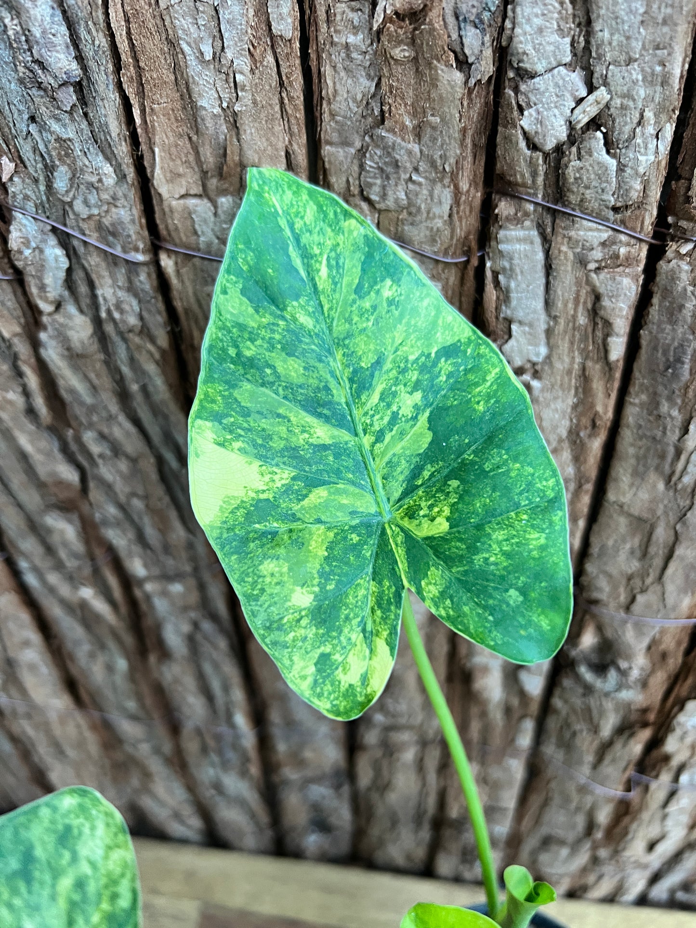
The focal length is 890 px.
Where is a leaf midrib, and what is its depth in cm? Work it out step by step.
Pixel: (341, 378)
Opposite edges: (271, 194), (388, 520)
Span in pixels = sqrt((388 - 271)**2 + (520 - 194)**2) = 346 px
Physical span ~ 10.2 cm
Distance = focal length * physical span / span in pixels = 890 * 10.2 / 346 = 26.2 cm
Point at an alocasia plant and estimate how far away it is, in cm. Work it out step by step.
Pixel: (367, 464)
Opposite edges: (256, 169), (495, 909)
Span in pixels = sqrt((495 - 256)**2 + (909 - 169)**2) = 778 px
Physical span ~ 22.5 cm
Distance = focal length * physical span / span in pixels = 890 * 22.5 / 778 = 25.7 cm
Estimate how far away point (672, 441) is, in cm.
30.5
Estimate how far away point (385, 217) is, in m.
0.288
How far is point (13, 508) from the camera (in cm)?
35.7
